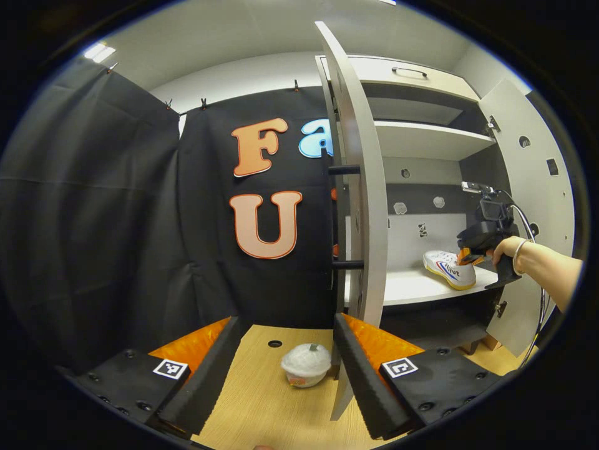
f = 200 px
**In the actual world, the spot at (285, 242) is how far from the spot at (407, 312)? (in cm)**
60.3

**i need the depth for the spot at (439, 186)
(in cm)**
63.0

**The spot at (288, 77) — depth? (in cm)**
91.2

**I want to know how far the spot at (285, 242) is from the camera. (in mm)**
855

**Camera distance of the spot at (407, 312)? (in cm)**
59.5

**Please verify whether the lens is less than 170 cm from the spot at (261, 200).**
Yes.

